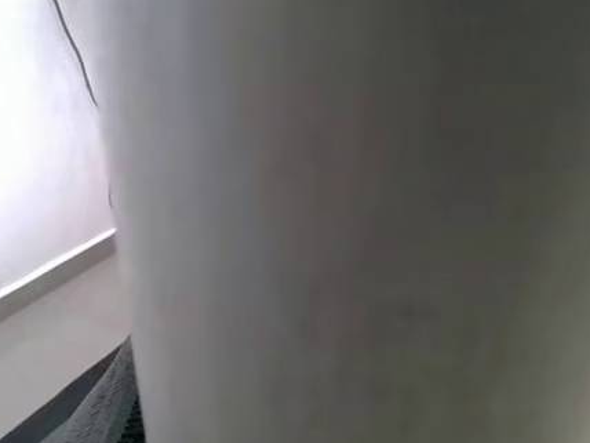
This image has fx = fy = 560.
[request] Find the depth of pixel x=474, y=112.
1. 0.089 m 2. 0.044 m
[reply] 2
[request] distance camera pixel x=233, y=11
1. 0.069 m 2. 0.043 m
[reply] 2
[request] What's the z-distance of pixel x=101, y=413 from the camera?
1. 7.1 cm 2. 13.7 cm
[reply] 1
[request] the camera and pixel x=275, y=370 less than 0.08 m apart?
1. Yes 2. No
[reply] 1
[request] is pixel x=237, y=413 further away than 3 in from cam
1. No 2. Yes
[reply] 1
